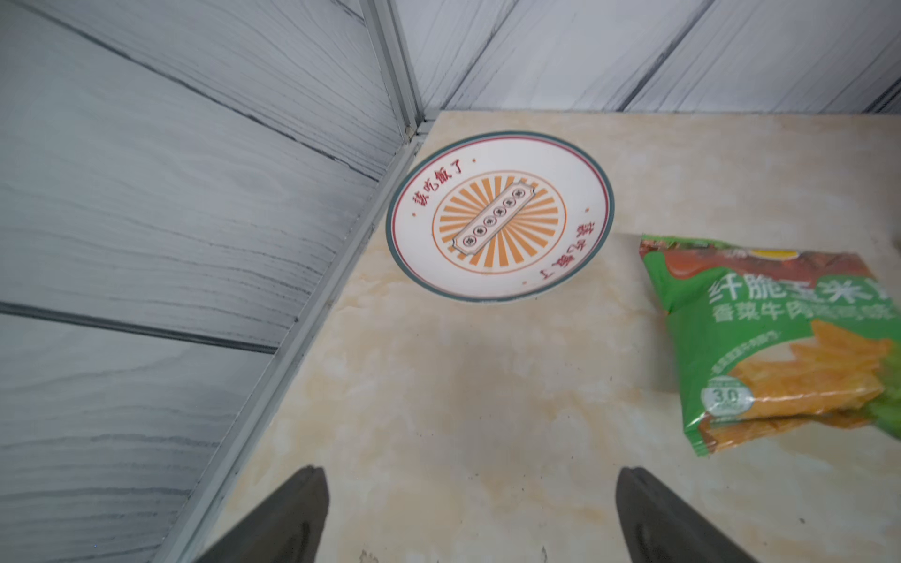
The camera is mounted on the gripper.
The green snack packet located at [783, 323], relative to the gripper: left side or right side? I'm going with right.
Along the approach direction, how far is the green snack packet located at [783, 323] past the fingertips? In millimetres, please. About 76 millimetres along the axis.
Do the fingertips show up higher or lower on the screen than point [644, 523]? The fingertips are higher in the image.
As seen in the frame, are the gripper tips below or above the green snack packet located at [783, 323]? In the frame, the gripper tips are below the green snack packet located at [783, 323].
